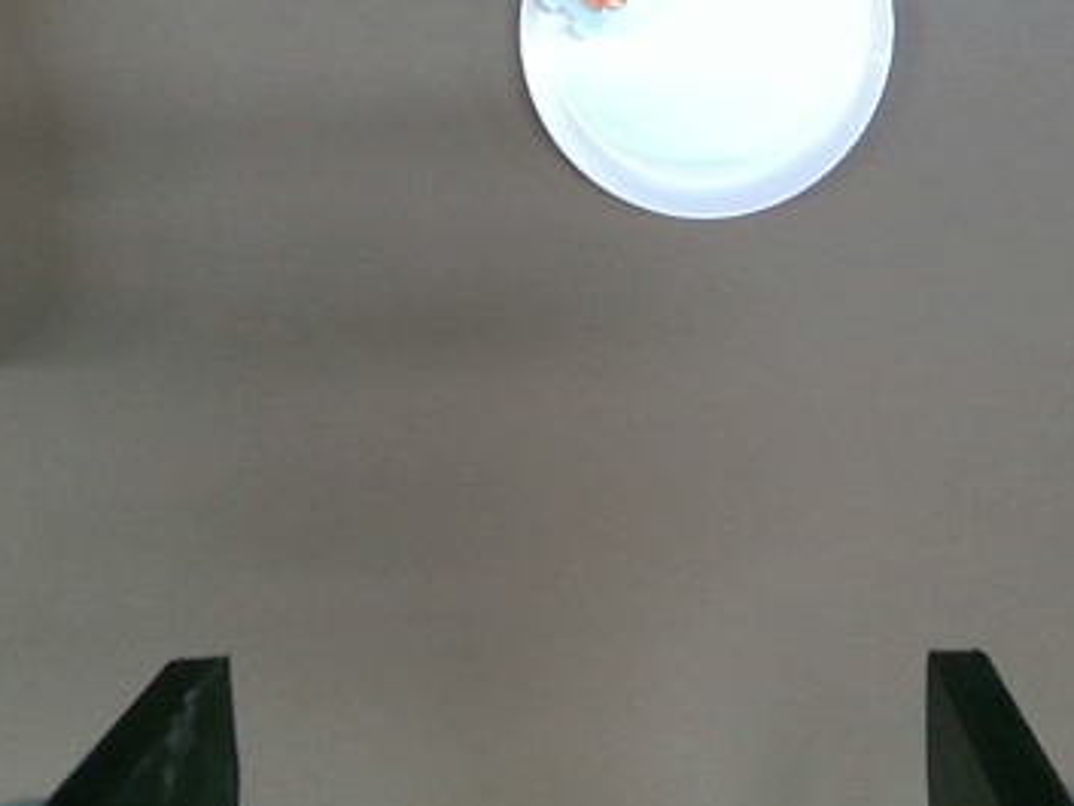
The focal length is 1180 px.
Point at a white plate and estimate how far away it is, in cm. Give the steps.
Position in the image: (734, 77)
Opposite edges: (521, 30), (892, 30)
Apparent size = 892 - 521 = 371 px
Actual size ≈ 18.5 cm
Distance = focal length * actual size / apparent size = 1180 * 18.5 / 371 = 58.8 cm
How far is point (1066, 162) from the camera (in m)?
0.62
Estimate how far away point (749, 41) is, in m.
0.60
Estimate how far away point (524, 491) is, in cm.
65.6
